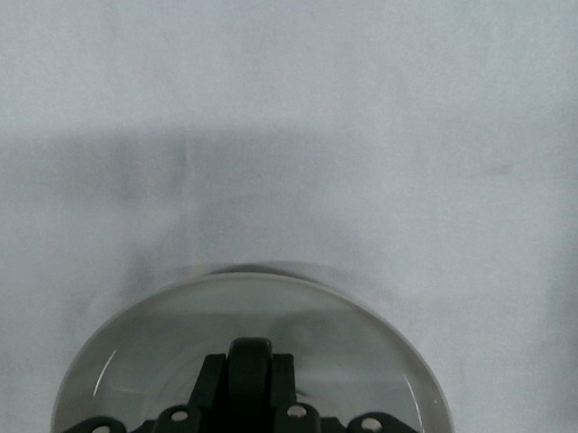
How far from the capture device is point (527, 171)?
0.19 meters

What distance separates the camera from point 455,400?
210 millimetres

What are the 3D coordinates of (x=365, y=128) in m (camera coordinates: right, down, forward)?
(0.032, -0.037, 0.185)

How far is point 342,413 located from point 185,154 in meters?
0.14

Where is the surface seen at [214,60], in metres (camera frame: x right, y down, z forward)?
(-0.031, -0.064, 0.181)

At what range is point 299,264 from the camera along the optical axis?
198mm

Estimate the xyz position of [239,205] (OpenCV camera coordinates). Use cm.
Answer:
(-2.2, -0.5, 19.3)

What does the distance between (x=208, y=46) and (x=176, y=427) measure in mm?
142

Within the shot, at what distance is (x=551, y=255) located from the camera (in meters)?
0.19

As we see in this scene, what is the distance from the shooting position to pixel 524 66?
17.9 centimetres

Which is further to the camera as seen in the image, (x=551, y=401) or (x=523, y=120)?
(x=551, y=401)

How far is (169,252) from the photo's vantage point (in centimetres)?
19.8

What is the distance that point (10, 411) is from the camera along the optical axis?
217 millimetres

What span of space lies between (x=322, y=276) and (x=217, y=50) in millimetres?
106

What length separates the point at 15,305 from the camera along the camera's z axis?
0.673 ft

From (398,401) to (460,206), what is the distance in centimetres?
9.4

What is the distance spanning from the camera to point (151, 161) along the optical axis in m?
0.19

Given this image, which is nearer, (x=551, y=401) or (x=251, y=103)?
(x=251, y=103)

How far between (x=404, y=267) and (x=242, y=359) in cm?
8.6

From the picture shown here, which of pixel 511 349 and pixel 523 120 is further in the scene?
pixel 511 349

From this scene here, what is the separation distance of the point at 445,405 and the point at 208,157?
0.505 feet
